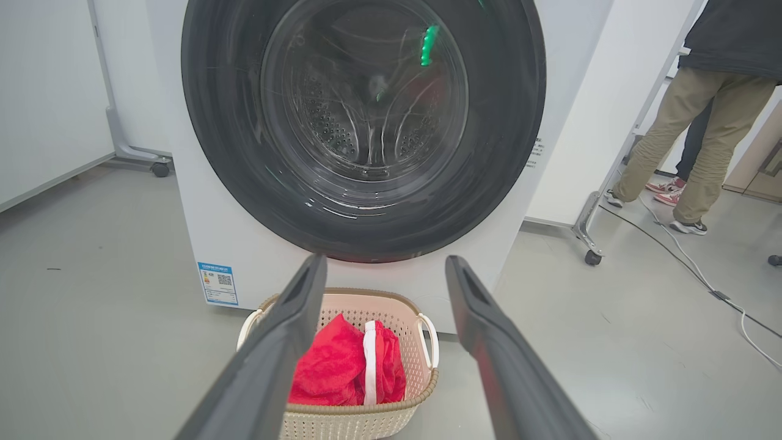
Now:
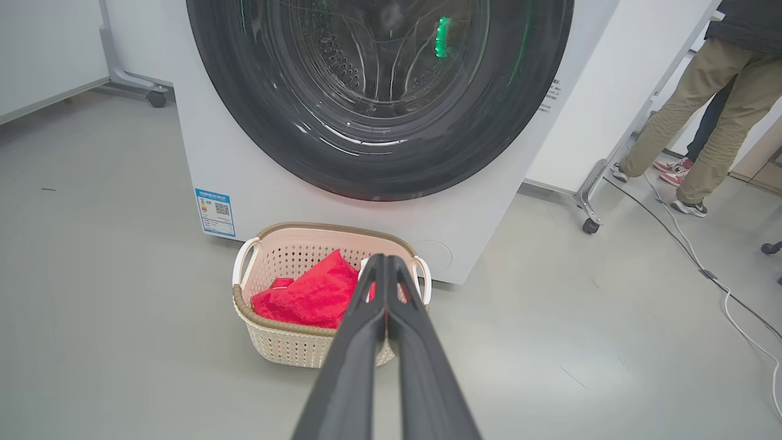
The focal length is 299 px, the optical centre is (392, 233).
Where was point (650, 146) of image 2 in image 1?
[640, 171]
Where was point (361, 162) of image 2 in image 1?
[359, 227]
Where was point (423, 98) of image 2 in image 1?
[413, 162]
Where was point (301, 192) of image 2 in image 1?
[302, 257]
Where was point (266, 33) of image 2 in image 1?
[261, 118]
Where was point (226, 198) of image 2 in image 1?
[228, 269]
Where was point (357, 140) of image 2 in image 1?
[353, 205]
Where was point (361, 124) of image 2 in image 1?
[357, 191]
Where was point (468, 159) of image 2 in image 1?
[462, 217]
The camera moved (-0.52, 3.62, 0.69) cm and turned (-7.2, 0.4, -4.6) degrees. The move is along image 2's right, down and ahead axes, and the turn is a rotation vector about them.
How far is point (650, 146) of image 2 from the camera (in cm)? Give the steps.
Same point in image 1: (640, 171)
Lens distortion: too large to triangulate
Depth by eye ~ 147.7 cm
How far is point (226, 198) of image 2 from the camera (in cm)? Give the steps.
Same point in image 1: (228, 269)
Lens distortion: small
Without the rotation = (228, 269) rotated by (7.2, -0.4, 4.6) degrees = (225, 218)
Disparity in y = 218 - 198 = 20 px
Pixels from centre = 218 - 233 = -15 px
Depth = (focal length * move down - pixels from centre * move ahead) / disparity = (299 * 3.62 - (-15) * 0.69) / 20 = (1082.38 - (-10.35)) / 20 = 1092.73 / 20 = 54.6 cm
